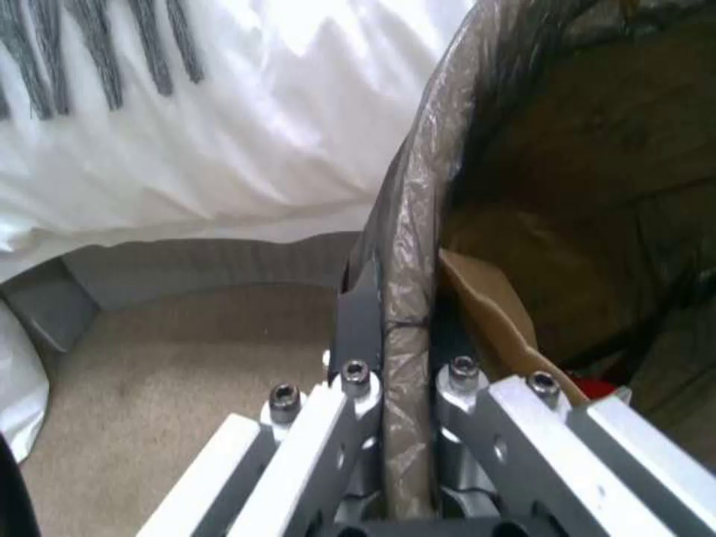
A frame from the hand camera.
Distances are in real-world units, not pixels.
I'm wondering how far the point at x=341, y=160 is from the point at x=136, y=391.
My estimate is 52 cm.
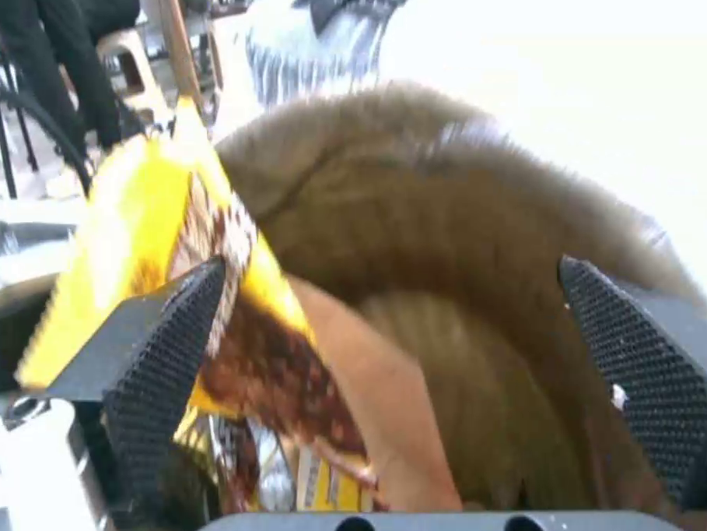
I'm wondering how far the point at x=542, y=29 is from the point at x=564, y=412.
My estimate is 25 cm.
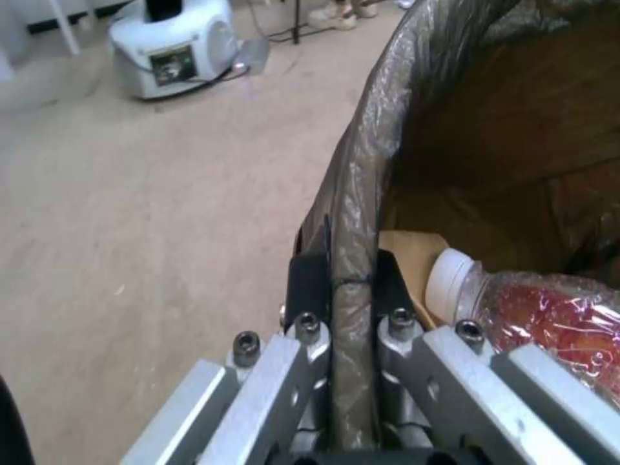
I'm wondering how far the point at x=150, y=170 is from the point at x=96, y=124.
My estimate is 44 cm.
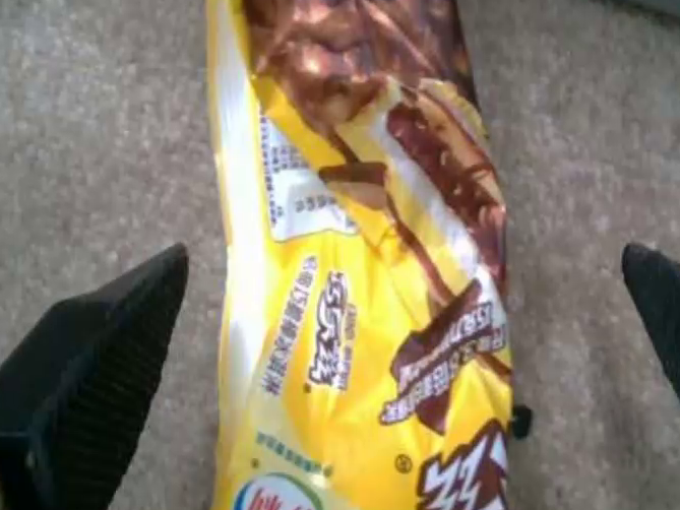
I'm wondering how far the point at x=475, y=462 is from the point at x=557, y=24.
My estimate is 12 cm.
